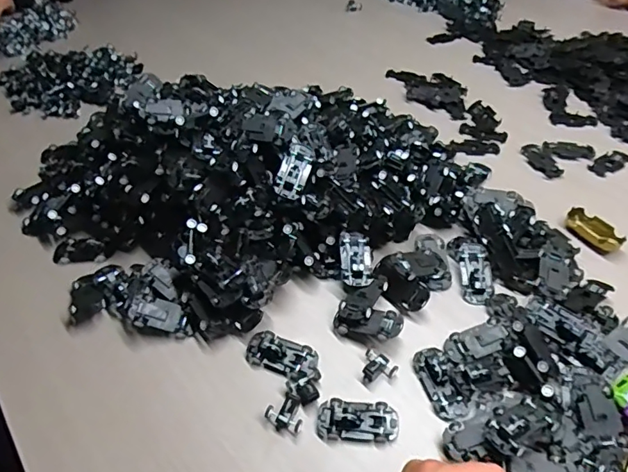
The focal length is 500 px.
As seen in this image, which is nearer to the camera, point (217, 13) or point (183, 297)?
point (183, 297)

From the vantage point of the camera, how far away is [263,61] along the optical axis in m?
0.934

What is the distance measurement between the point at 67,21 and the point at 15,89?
24.2cm

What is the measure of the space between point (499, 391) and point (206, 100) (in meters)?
0.431

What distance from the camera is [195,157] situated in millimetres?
522

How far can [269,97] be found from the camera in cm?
62.3

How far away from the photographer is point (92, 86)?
0.809 m

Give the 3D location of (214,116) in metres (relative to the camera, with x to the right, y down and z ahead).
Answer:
(-0.107, -0.129, 0.541)

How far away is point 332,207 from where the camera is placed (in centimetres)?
53.1

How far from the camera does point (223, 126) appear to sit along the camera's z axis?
0.542 metres

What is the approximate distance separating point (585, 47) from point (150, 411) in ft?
2.729

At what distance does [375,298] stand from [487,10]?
0.734 m

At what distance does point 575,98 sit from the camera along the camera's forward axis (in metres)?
0.766

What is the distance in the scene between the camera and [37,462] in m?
0.413

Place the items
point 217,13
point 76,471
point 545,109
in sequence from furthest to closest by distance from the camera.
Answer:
point 217,13 → point 545,109 → point 76,471

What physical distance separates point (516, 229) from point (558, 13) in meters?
0.647

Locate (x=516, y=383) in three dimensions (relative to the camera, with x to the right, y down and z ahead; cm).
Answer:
(17.6, 12.8, 43.5)

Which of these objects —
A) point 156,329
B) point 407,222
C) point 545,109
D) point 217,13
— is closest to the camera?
point 156,329

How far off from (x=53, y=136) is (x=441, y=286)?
63.0 cm

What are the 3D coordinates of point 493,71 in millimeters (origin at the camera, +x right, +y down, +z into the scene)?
(301, -276, 841)

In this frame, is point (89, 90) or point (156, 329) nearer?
point (156, 329)

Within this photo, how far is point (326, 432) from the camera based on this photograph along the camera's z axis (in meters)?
0.411
